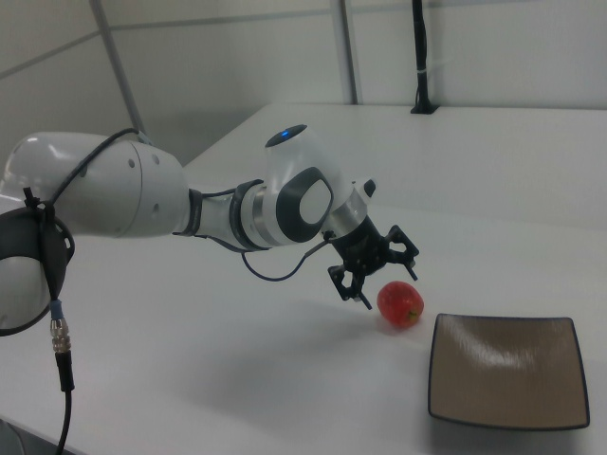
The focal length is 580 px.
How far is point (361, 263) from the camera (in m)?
0.942
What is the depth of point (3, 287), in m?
0.480
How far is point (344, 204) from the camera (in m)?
0.864
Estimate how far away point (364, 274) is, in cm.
95.2
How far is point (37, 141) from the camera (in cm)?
55.8
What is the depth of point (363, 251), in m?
0.909
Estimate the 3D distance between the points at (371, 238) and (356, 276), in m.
0.096
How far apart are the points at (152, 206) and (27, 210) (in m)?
0.129
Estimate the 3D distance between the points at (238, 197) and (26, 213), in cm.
35.5
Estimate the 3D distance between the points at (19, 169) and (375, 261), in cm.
57.0
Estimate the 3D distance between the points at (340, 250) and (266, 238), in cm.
15.9
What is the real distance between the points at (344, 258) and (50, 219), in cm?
50.2
